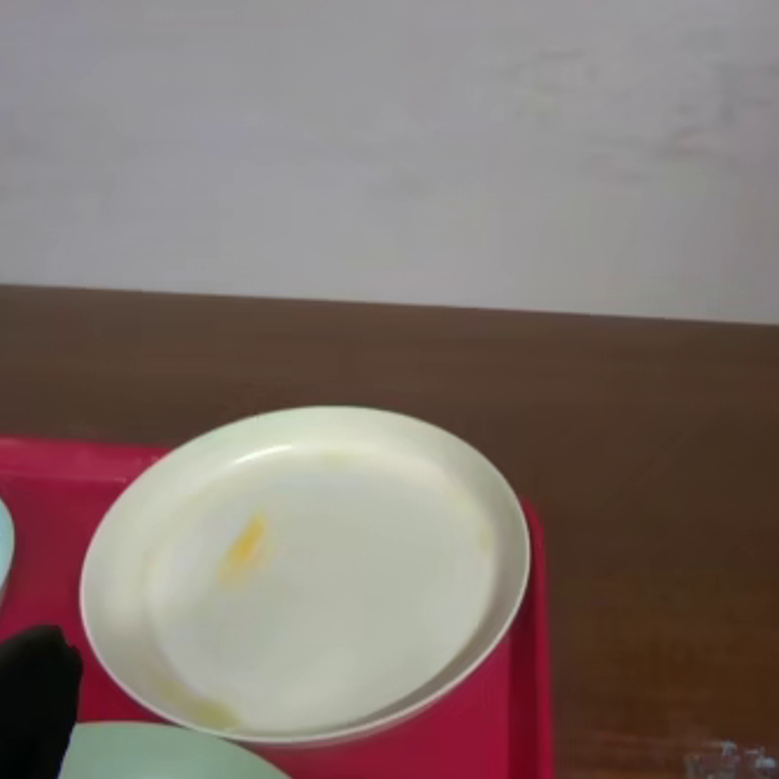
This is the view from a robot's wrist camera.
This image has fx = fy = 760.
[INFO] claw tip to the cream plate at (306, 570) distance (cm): 25
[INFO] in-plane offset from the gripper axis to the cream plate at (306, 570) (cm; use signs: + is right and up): (-6, -14)
